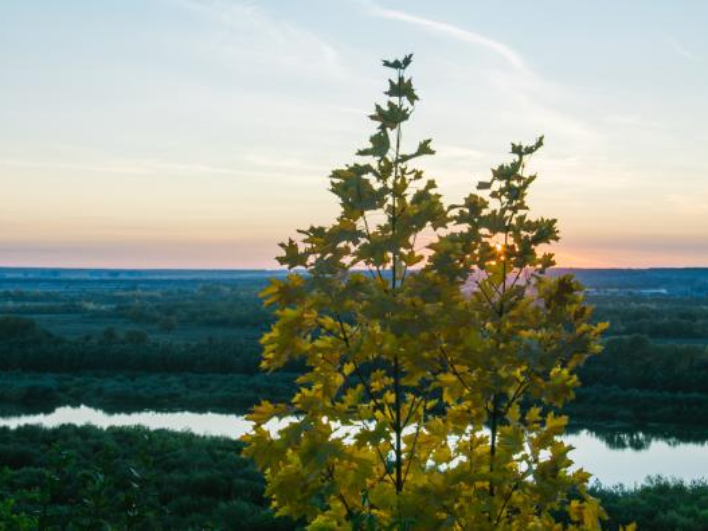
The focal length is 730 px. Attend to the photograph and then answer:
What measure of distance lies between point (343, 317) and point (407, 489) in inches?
38.0

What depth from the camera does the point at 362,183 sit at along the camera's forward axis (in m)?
3.72

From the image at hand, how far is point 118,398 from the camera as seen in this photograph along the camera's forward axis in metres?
36.0

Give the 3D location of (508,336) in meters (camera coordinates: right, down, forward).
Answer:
(0.83, 0.38, 3.94)

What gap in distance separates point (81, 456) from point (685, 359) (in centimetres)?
3180

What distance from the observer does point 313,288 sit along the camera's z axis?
3.60m

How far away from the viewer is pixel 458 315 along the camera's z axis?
3634 millimetres

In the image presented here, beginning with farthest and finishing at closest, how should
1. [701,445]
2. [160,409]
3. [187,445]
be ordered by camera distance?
[160,409], [701,445], [187,445]

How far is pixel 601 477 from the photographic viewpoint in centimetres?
2242

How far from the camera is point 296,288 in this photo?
364 cm

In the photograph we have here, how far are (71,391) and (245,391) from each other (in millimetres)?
8739

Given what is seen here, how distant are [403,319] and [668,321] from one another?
65103 mm

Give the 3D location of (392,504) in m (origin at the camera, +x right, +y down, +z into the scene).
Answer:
(0.19, 1.16, 3.54)

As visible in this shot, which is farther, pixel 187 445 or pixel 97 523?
pixel 187 445

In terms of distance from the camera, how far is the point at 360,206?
12.1 feet

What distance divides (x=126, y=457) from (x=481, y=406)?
54.0 ft

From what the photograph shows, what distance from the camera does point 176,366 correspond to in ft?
143

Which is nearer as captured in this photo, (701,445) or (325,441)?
(325,441)

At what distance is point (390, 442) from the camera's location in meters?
3.83

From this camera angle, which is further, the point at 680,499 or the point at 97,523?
the point at 680,499

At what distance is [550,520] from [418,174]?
1.98m

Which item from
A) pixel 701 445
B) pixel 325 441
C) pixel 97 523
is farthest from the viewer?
pixel 701 445

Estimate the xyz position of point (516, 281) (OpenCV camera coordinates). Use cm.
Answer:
(93, 9, 418)
